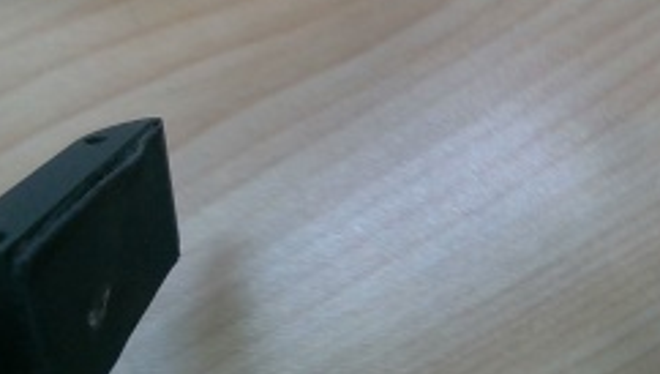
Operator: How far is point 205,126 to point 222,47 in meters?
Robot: That's roughly 0.021 m.
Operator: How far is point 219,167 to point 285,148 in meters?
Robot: That's roughly 0.014 m.
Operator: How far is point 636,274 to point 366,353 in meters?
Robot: That's roughly 0.054 m.
